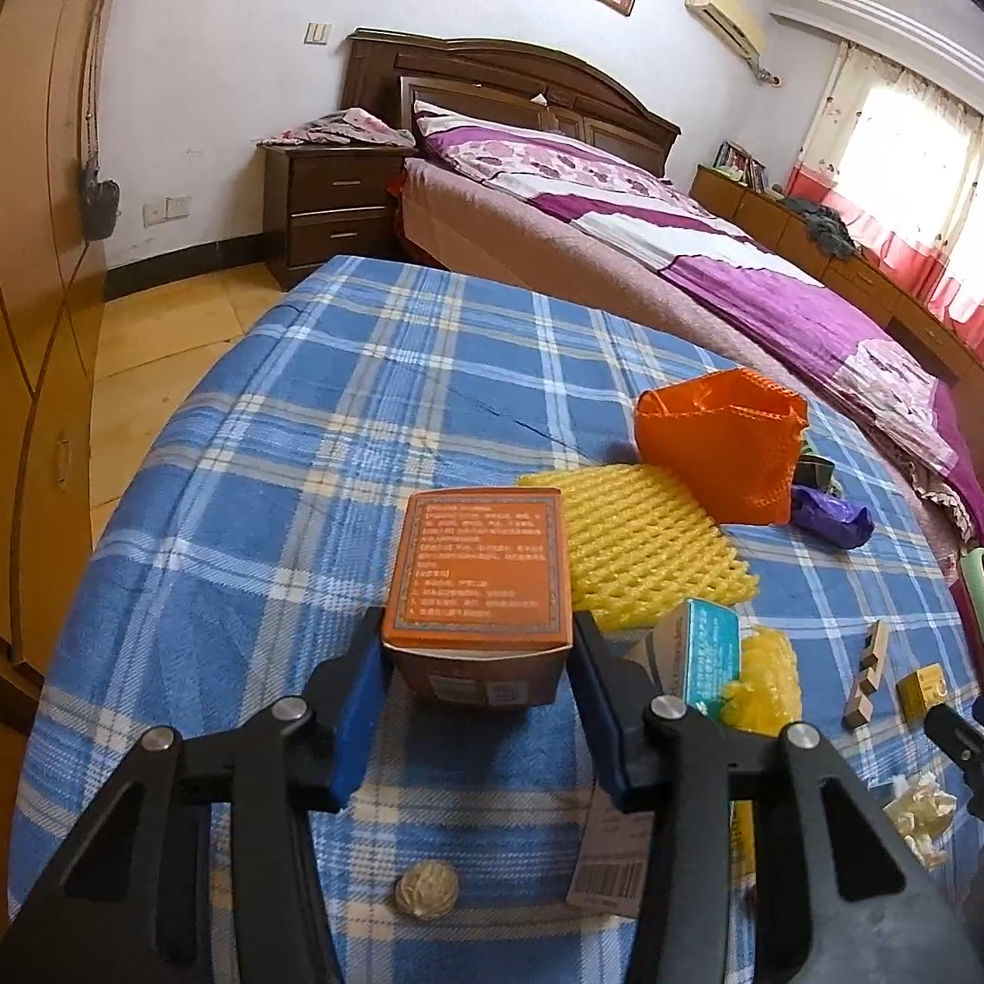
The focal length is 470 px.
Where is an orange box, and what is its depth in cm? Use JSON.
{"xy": [479, 623], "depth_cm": 10.2}
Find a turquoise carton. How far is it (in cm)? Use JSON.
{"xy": [689, 654], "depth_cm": 10.9}
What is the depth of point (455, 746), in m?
0.13
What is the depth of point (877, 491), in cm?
31.2
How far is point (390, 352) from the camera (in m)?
0.25
